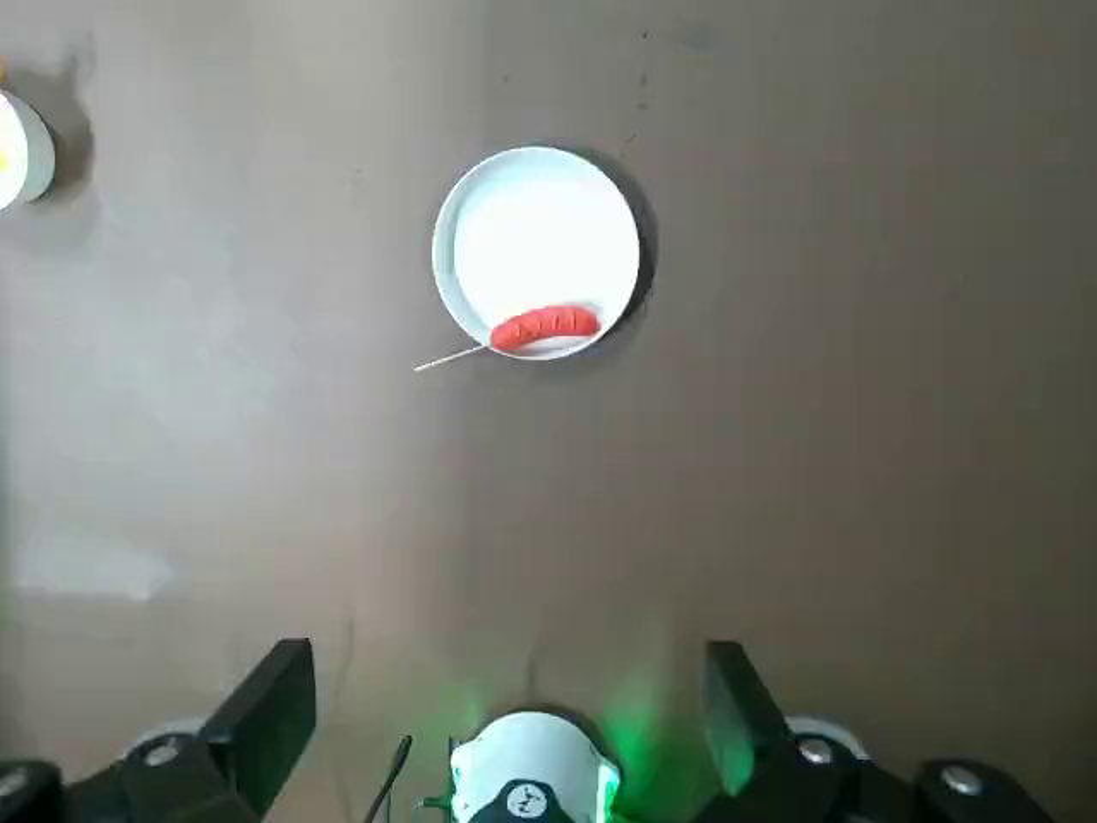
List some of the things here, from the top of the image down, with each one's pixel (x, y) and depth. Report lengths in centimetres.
white plate: [525, 228]; 59.9 cm
red sausage on stick: [520, 331]; 60.0 cm

